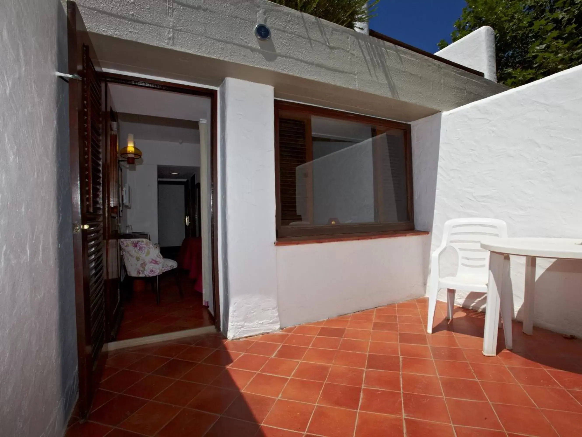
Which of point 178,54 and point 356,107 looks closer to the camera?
point 178,54

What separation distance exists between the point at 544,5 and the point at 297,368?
32.7 feet

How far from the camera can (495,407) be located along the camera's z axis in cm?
160

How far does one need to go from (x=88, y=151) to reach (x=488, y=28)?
5.41 metres

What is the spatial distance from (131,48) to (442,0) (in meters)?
10.6

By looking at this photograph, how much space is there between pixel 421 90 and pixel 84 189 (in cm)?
309

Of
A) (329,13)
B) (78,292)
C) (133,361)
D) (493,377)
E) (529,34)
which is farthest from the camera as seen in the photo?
(529,34)

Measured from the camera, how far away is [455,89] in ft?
11.4

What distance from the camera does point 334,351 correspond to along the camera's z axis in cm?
233

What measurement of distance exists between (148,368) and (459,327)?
2.52 metres

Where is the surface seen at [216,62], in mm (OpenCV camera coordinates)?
(-527, -1117, 2251)

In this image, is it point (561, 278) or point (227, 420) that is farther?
point (561, 278)

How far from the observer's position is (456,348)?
2300mm

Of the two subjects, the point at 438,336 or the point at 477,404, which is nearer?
the point at 477,404

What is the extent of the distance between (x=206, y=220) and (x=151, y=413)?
6.39 feet

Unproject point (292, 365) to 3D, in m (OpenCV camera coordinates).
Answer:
(0.01, 1.00, 2.14)

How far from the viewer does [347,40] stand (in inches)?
108

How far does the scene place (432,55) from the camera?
10.9 feet

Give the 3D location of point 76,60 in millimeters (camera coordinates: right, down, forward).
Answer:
(-1056, -782, 1577)

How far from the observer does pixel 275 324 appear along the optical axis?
2.72 metres

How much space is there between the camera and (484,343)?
217cm

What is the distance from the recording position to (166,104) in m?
3.20

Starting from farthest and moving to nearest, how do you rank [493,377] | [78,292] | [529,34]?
1. [529,34]
2. [493,377]
3. [78,292]
